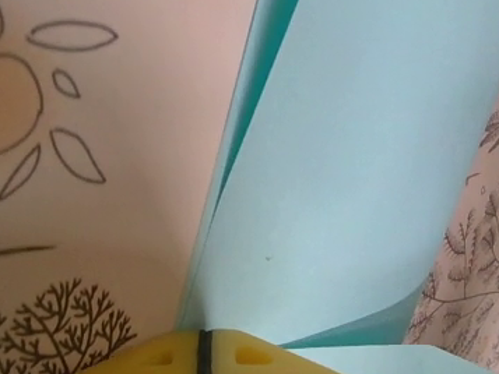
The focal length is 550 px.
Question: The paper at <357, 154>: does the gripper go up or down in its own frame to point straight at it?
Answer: up

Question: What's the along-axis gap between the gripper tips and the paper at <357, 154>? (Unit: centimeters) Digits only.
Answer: 3.2

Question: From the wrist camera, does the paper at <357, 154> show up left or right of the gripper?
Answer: right

